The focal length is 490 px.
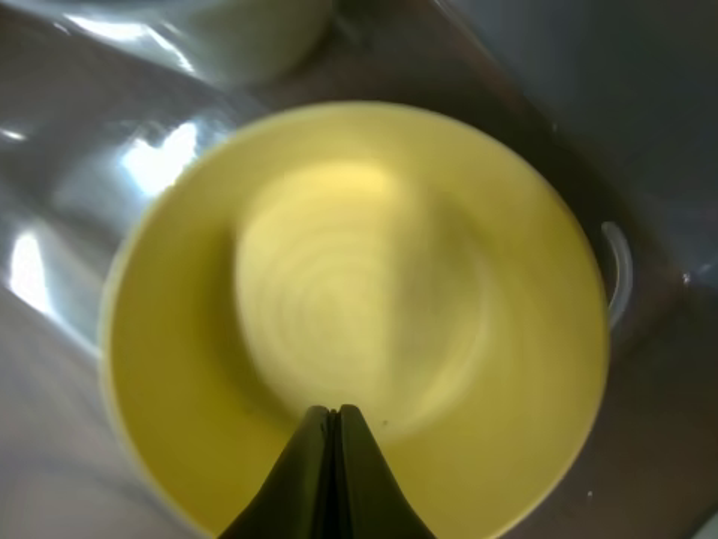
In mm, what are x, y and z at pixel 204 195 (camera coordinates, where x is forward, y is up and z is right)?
(139, 22, -45)

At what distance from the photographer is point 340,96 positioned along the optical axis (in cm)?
14.9

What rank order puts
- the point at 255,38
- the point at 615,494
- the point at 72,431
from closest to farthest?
the point at 255,38 < the point at 72,431 < the point at 615,494

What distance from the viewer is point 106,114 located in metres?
0.145

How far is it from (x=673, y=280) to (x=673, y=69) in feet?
0.224

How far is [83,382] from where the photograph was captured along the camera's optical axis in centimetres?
16.2

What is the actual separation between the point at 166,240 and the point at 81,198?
0.039 m

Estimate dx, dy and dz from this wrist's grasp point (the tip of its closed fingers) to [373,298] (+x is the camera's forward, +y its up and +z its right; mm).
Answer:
(67, 25, 11)

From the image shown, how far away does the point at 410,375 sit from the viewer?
0.168 meters

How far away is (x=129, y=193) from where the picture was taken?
150 mm

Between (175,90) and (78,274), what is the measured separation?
2.68 inches

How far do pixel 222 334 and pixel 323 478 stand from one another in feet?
0.322

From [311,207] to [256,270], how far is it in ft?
0.090

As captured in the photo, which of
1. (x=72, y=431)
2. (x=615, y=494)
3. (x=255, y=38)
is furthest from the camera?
(x=615, y=494)

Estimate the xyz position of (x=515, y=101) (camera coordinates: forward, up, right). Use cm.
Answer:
(15.4, 5.2, 4.8)

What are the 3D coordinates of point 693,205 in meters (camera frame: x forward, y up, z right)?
(0.166, 0.021, 0.110)

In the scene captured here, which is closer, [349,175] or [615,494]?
[349,175]

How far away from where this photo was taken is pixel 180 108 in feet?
0.479

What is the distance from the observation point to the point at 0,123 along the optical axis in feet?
0.468

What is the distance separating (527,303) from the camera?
0.508 feet

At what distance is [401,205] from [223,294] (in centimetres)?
6.4

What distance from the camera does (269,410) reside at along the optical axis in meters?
0.164

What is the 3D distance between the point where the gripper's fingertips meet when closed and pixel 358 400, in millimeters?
75

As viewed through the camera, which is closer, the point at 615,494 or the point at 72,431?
the point at 72,431

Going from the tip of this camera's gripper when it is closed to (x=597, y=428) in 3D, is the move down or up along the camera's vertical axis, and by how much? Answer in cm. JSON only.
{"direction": "down", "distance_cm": 2.3}

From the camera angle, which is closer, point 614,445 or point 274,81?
point 274,81

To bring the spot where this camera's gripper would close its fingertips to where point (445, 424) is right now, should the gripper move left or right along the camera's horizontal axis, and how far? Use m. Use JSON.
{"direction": "right", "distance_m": 0.035}
